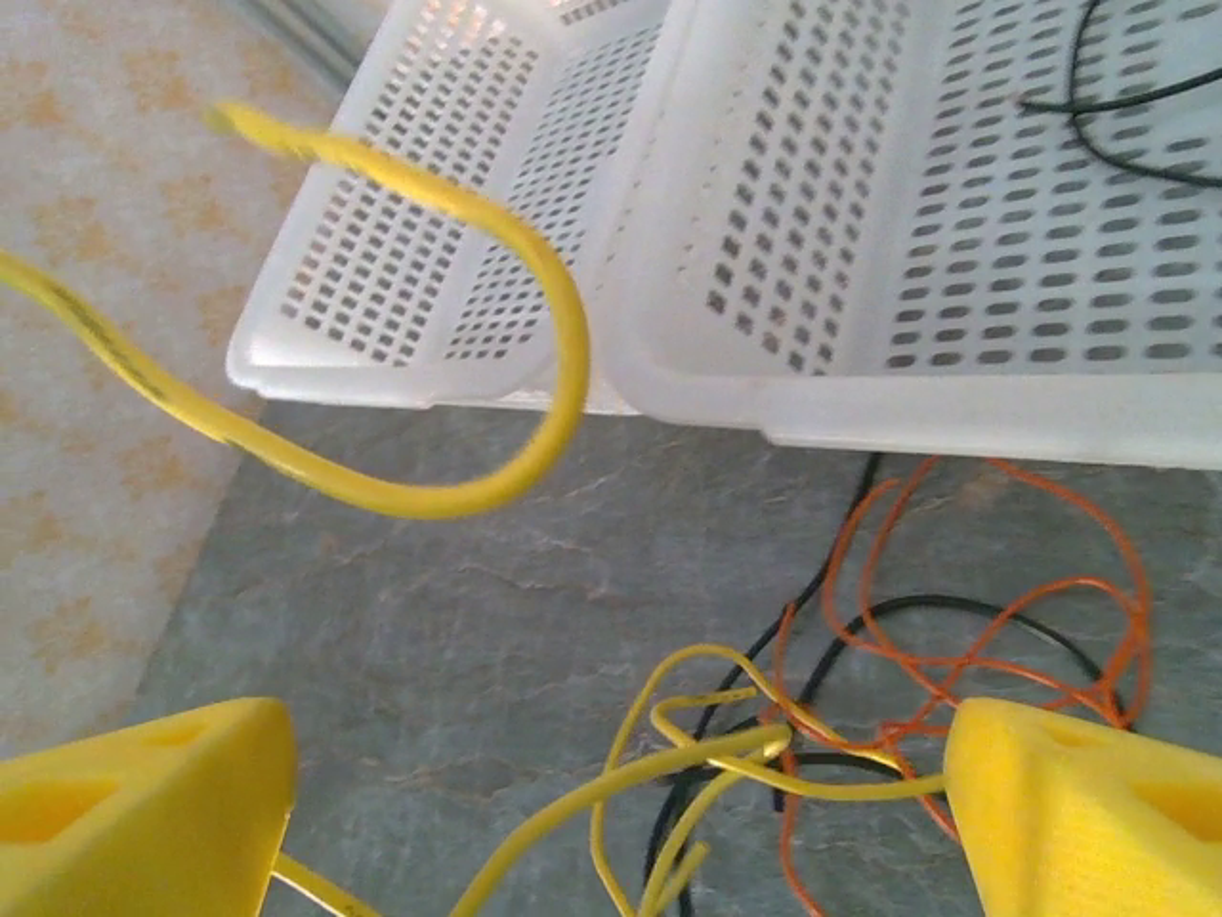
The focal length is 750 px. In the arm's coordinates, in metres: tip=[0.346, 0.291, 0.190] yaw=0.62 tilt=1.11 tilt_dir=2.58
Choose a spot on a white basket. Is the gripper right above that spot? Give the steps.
White basket: pixel (812, 218)
Going straight down, the gripper lands at: (977, 814)
Error right in the image ~ -0.001 m
Error up in the image ~ 0.193 m
Image right, in the arm's axes = (cos(yaw), sin(yaw)) = (cos(0.62), sin(0.62)) = (0.814, 0.581)
Image up, in the arm's axes = (-sin(yaw), cos(yaw)) = (-0.581, 0.814)
Move = error right * image right + error up * image up = -0.001 * (0.814, 0.581) + 0.193 * (-0.581, 0.814) = (-0.113, 0.157) m
New position = tip + move = (0.346, 0.291) + (-0.113, 0.157) = (0.233, 0.448) m
Distance to move = sqrt((-0.113)**2 + 0.157**2) = 0.193 m
Lined up (within 0.02 m)? 0.193 >= 0.02, so no
